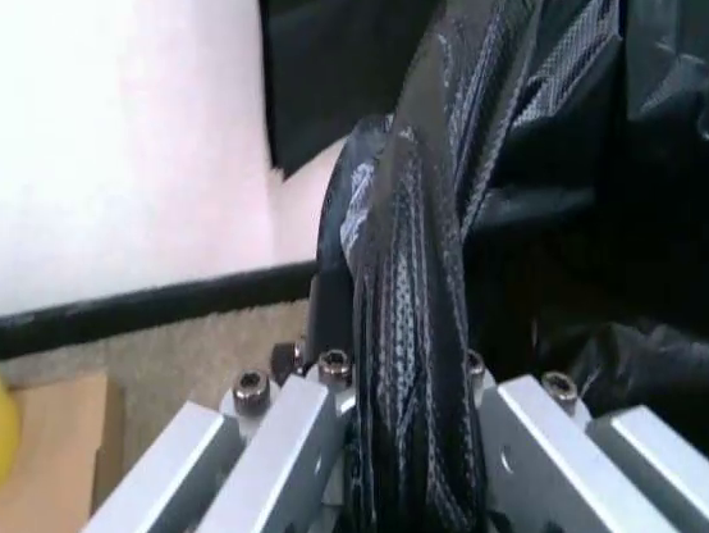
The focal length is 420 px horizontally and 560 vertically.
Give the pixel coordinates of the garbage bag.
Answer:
(425,249)

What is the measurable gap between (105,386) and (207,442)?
0.423 m

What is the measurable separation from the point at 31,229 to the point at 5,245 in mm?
28

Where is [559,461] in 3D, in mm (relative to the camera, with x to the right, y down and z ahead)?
(34, 24, 69)

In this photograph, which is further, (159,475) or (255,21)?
(255,21)

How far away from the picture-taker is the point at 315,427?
80 mm

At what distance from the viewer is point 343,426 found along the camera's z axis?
93mm

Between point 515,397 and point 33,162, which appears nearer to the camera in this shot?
point 515,397

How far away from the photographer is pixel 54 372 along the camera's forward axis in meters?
0.477

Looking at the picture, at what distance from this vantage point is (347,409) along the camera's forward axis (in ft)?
0.304

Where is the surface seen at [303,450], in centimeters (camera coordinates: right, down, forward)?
(-0.9, 2.5, 7.5)

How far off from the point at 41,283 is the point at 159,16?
26.9 cm

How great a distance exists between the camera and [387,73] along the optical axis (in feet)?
1.353

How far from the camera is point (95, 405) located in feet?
1.344

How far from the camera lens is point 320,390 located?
8.7cm

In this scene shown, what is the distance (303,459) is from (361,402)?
0.021m

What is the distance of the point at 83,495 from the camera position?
364 mm

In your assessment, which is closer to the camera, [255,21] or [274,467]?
[274,467]
